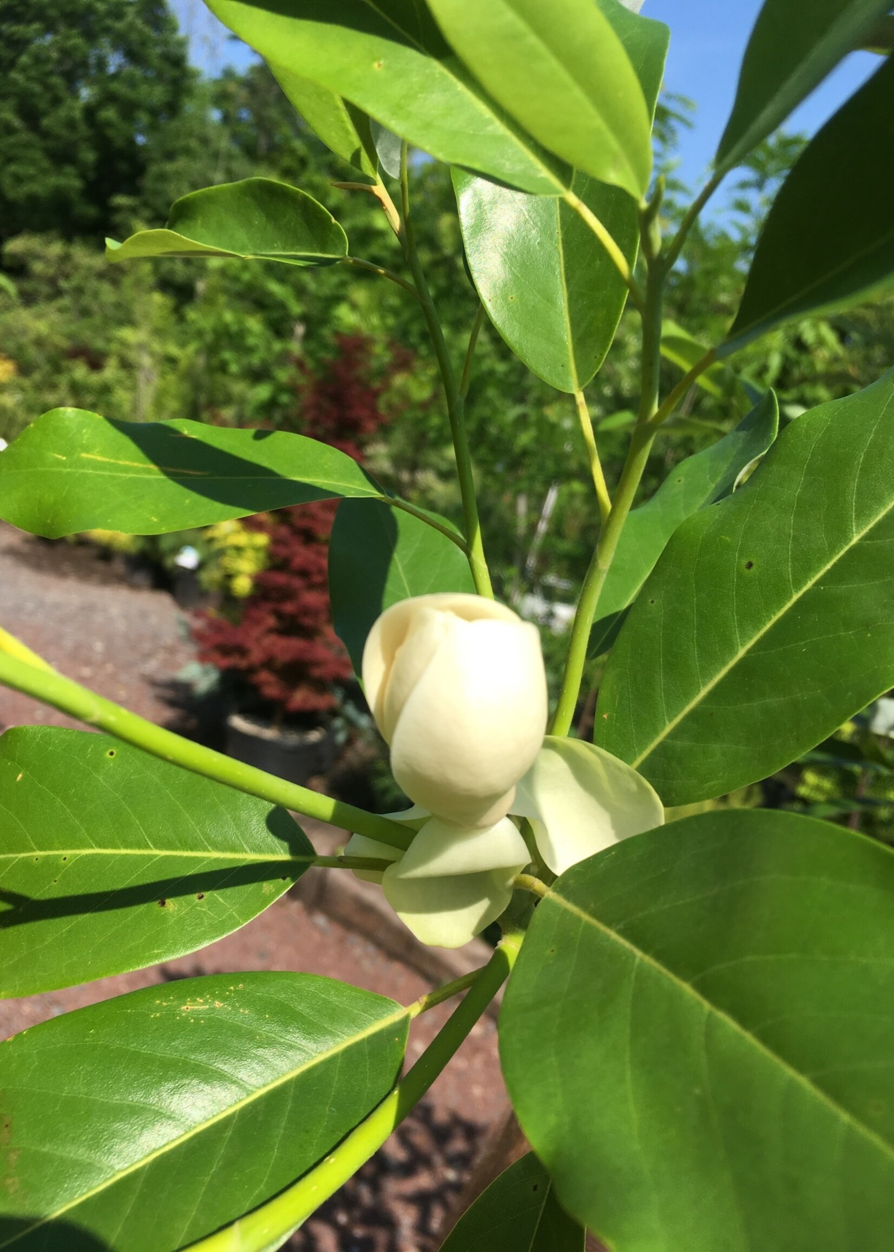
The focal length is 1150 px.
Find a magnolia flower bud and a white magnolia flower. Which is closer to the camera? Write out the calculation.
Magnolia flower bud: pixel (456, 701), depth ~ 21.6 cm
White magnolia flower: pixel (496, 853), depth ~ 24.4 cm
Compare the depths: 21.6 < 24.4
Answer: magnolia flower bud
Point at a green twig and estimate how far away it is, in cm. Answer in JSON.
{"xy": [617, 505], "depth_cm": 28.4}
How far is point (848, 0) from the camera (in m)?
0.24
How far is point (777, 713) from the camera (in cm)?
27.8
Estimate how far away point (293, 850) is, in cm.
30.9
